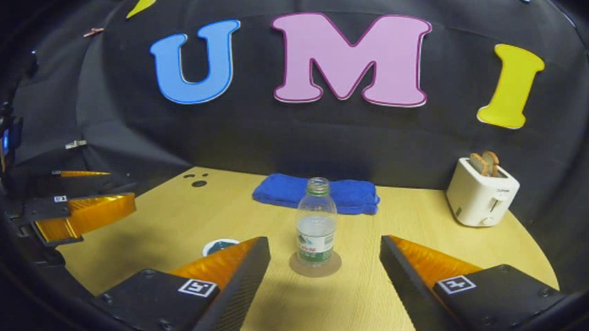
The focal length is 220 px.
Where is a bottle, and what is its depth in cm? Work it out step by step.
Position in the image: (316, 229)
Edge pixels: (296, 222), (336, 222)
Span in pixels = 336 - 296 = 40 px
Actual span ≈ 5.9 cm
Distance from the camera = focal length · actual span / span in pixels = 220 · 5.9 / 40 = 32.5 cm
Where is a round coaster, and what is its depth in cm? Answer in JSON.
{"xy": [315, 265], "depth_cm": 37.2}
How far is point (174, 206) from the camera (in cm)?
54.1
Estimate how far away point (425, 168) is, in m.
0.64
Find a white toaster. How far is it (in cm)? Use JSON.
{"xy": [482, 195], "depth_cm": 44.0}
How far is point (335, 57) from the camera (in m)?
0.51
